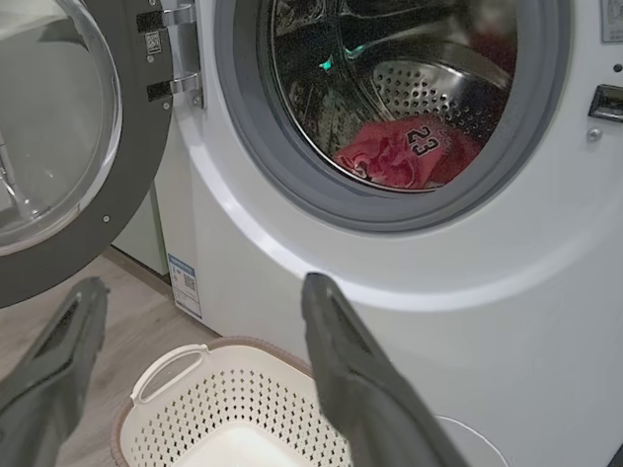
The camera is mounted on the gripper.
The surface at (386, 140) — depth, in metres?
0.628 metres

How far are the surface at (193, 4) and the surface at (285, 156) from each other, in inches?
7.7 inches

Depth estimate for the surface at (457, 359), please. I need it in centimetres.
51.0 centimetres

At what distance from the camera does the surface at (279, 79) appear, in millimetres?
590 millimetres

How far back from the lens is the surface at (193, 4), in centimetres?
49.7 centimetres

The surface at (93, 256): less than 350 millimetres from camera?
no

